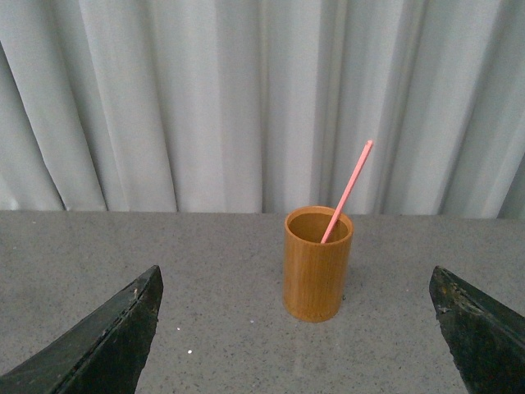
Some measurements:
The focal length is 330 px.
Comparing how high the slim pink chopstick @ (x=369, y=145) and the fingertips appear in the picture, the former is higher.
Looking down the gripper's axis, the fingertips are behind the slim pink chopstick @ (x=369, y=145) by 30.1 cm.
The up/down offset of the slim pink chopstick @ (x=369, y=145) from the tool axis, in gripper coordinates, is 7.1 cm down.
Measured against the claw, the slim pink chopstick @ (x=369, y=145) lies right.
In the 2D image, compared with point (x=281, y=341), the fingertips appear higher.
